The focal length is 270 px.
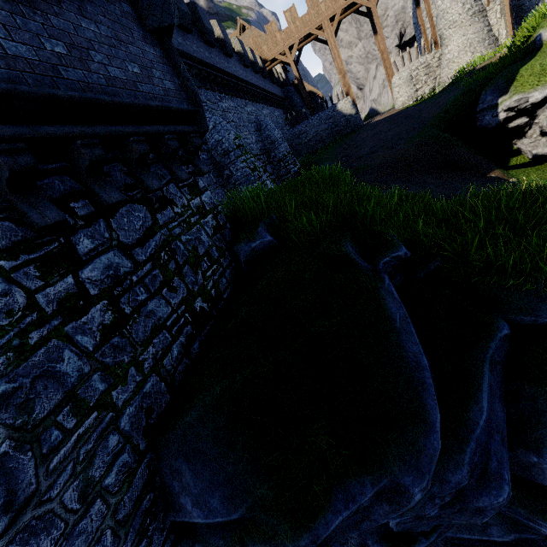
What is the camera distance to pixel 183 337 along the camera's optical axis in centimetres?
450

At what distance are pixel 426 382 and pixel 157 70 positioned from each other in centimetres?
710

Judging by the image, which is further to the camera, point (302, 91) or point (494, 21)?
point (302, 91)

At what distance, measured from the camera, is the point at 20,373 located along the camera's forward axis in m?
2.58

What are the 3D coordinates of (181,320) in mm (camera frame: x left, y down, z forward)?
(1541, 781, 4586)

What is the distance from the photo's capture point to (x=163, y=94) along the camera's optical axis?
5.34 m

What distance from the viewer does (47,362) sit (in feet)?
9.14

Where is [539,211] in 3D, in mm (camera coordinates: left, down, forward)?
(-4974, -1158, 5109)

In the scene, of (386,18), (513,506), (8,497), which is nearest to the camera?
(8,497)

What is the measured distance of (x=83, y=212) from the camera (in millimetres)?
3637

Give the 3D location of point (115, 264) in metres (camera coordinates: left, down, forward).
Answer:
(2.20, -0.13, 3.82)

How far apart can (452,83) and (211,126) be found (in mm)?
18875

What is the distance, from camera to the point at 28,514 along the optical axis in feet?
7.69

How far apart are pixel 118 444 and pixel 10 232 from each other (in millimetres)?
2592

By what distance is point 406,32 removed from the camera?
145 ft

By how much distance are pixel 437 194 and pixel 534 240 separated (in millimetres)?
5428

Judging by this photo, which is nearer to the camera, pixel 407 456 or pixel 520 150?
pixel 407 456

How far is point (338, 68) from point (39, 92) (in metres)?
30.7

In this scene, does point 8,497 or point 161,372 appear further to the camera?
point 161,372

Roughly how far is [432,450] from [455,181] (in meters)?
11.8

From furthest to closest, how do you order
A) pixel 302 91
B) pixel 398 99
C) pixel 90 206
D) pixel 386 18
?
1. pixel 386 18
2. pixel 302 91
3. pixel 398 99
4. pixel 90 206

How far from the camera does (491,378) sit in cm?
400

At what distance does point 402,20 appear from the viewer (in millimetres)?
43625
